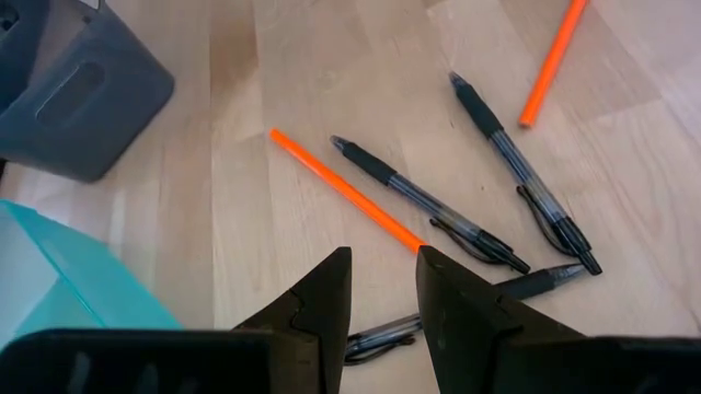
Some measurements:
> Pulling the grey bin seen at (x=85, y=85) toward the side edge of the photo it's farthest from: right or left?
Right
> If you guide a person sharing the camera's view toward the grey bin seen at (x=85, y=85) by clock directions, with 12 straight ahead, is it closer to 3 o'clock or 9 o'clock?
9 o'clock
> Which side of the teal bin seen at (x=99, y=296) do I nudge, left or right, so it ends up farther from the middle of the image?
Right
